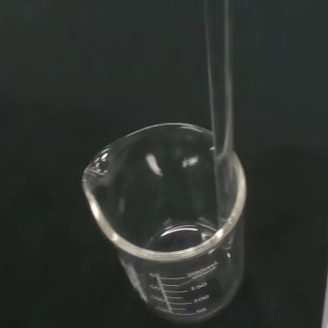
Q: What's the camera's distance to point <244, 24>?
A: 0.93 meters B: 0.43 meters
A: B
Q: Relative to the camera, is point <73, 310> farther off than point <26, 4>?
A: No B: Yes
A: A
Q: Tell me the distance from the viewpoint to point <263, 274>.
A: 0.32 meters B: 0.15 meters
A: A
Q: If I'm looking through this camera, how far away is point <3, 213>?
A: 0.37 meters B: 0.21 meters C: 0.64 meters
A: A
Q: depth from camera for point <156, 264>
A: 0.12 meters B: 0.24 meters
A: B
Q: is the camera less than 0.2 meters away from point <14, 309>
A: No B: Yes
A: A
